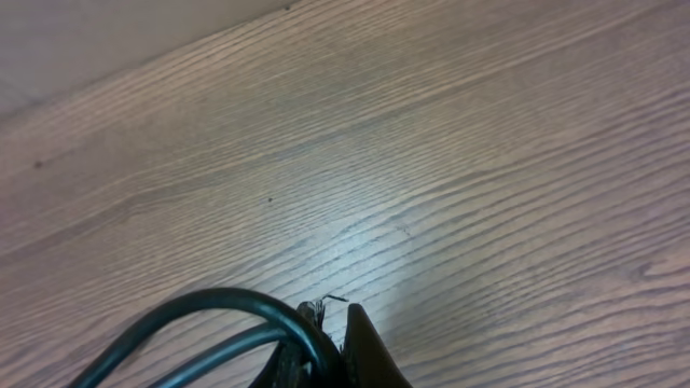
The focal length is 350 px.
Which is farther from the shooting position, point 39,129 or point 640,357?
point 39,129

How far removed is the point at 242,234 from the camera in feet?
1.038

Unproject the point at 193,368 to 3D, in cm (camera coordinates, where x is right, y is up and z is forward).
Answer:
(-12.3, -14.6, 28.8)

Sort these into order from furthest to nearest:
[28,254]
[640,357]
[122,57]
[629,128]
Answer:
[122,57], [28,254], [629,128], [640,357]

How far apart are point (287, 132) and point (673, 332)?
349mm

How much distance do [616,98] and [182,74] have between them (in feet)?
1.391

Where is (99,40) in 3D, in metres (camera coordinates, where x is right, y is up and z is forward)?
(-0.244, 0.153, 0.349)

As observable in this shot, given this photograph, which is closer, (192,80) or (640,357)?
(640,357)

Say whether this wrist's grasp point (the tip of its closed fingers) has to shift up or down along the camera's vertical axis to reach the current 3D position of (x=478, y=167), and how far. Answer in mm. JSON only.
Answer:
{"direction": "up", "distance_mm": 57}

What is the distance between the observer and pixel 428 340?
27.5cm

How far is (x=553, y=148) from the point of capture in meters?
0.305

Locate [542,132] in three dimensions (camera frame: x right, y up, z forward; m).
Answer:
(0.180, 0.054, 0.311)

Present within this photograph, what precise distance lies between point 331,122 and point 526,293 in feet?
0.735

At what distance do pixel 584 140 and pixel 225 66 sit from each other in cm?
35.4

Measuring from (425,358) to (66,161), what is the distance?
39.7 cm

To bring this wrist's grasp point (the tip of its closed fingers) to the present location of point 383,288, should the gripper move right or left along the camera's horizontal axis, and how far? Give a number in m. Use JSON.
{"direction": "right", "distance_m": 0.034}

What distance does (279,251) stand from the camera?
1.011 ft

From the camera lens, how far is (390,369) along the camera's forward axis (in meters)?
0.061

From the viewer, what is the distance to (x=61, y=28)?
326mm

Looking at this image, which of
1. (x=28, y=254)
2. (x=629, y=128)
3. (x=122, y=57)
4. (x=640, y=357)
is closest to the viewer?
(x=640, y=357)

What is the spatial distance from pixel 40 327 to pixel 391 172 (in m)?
0.348

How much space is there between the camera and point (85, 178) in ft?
1.154

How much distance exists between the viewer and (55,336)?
0.310m

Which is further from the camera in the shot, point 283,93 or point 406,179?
point 283,93

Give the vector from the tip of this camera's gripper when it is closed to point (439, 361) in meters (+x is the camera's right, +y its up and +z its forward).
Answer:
(0.076, -0.096, 0.175)

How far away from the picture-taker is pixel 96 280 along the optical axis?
12.60 inches

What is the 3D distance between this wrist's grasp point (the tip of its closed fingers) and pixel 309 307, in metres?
0.202
